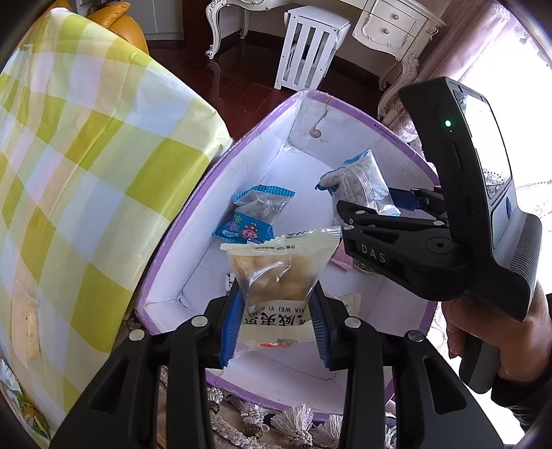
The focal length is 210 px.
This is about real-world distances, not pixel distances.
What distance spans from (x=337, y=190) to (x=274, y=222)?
0.366ft

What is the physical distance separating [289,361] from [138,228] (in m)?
0.23

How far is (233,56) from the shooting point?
3.551 ft

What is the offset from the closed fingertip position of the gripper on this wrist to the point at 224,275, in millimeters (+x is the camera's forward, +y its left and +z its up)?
(124, 64, -21)

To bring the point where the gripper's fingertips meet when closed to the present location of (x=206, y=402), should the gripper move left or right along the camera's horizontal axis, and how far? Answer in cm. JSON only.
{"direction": "left", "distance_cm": 2.0}

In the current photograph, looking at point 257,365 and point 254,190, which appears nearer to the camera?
point 257,365

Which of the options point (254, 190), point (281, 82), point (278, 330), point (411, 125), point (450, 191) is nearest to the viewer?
point (450, 191)

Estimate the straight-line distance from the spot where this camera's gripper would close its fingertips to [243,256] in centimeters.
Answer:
3.6

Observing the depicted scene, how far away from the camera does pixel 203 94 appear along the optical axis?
3.032 ft

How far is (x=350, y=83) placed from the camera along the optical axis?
3.801 feet

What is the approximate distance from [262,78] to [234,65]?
239 mm

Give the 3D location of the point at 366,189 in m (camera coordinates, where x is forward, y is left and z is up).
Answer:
(0.182, -0.082, 0.037)

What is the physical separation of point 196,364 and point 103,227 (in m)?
0.12

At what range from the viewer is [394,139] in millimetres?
227

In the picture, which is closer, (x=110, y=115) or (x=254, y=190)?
(x=110, y=115)

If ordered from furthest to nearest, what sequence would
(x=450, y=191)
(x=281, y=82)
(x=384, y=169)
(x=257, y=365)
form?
(x=281, y=82) → (x=384, y=169) → (x=257, y=365) → (x=450, y=191)

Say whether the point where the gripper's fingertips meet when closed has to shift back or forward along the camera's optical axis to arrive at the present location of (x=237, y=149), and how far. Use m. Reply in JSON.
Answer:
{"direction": "forward", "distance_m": 0.052}

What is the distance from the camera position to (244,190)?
0.27 m

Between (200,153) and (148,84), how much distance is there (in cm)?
8.9

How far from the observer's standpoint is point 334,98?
0.720 ft

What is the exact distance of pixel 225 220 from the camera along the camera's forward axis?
0.26m

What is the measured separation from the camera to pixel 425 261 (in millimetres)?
78

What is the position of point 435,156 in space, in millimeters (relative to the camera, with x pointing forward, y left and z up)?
(68, -68, 31)

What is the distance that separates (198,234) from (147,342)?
151mm

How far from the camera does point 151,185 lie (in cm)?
13.1

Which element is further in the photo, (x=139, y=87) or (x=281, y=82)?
(x=281, y=82)

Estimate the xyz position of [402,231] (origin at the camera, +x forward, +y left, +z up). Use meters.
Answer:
(0.106, -0.071, -0.001)
